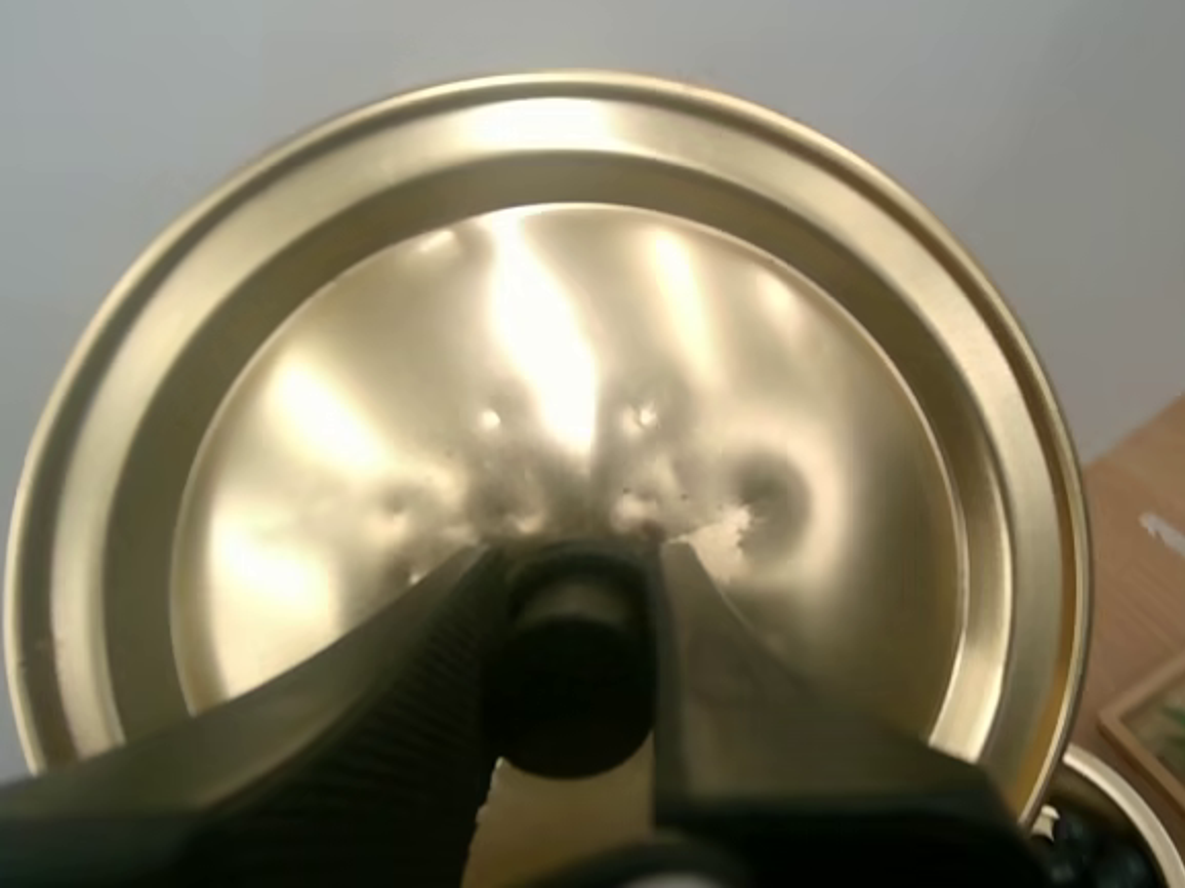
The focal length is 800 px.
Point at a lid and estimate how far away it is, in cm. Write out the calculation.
Location: (536, 308)
Endpoints: (50, 406), (1074, 457)
Span in the image = sqrt((1074 - 50)^2 + (457 - 406)^2) = 1025 px
True span: about 16.5 cm
Distance from the camera = focal length * true span / span in the image = 800 * 16.5 / 1025 = 12.9 cm
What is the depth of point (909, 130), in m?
0.384
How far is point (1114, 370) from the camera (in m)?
0.555
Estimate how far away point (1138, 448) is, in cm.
59.5
